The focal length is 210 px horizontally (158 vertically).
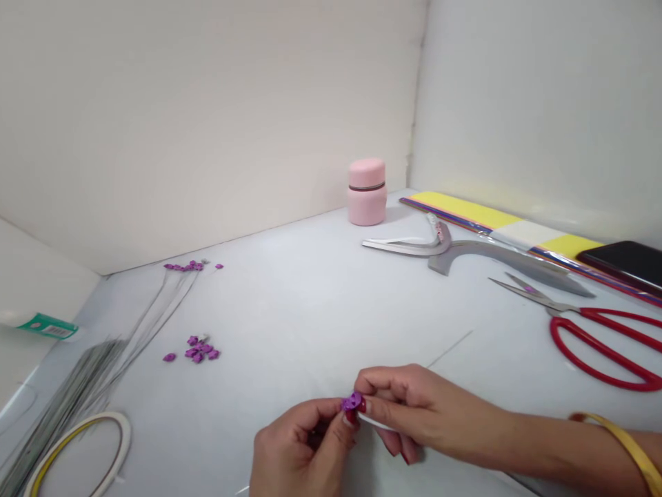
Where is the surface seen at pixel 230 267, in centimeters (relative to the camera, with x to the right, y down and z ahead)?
(-20.3, 4.9, 40.2)

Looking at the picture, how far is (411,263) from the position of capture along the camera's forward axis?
1.262 ft

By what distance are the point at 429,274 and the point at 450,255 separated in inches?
2.53

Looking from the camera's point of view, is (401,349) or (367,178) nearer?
(401,349)

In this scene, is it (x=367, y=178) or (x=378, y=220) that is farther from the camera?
(x=378, y=220)

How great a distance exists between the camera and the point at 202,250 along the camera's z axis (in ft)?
1.509

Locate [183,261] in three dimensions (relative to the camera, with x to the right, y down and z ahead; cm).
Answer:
(-32.2, 3.8, 42.1)

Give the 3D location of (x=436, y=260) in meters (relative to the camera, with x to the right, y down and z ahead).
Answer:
(0.162, 0.025, 0.376)

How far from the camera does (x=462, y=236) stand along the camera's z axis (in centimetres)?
41.7

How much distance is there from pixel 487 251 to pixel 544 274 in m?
0.073

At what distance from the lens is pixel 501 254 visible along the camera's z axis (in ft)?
1.269

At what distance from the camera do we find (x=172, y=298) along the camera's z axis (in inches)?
13.50

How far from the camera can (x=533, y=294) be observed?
1.072 ft

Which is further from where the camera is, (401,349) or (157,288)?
(157,288)

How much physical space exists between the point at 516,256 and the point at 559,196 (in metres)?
0.158

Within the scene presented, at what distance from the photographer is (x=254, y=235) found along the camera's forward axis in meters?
0.501

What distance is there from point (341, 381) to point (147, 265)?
0.493 metres

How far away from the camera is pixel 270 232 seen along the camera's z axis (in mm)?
515

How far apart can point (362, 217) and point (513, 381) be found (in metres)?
0.368

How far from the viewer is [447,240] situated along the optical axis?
409 mm

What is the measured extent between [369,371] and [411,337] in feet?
0.319
